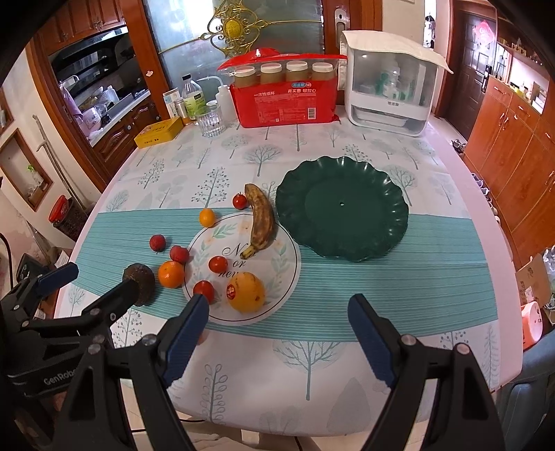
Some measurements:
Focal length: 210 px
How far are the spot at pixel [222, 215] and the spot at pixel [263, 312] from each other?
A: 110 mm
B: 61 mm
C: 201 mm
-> C
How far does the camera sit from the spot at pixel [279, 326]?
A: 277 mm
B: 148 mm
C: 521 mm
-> A
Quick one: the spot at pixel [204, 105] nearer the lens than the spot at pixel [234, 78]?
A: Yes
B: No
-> B
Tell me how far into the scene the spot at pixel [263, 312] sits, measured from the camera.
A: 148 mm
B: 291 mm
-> B
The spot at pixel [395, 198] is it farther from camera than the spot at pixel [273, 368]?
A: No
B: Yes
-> B
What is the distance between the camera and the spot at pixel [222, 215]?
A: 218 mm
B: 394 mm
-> B
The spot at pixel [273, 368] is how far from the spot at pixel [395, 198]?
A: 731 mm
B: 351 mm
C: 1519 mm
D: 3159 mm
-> B
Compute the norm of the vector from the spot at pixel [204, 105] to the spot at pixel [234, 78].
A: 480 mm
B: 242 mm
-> B
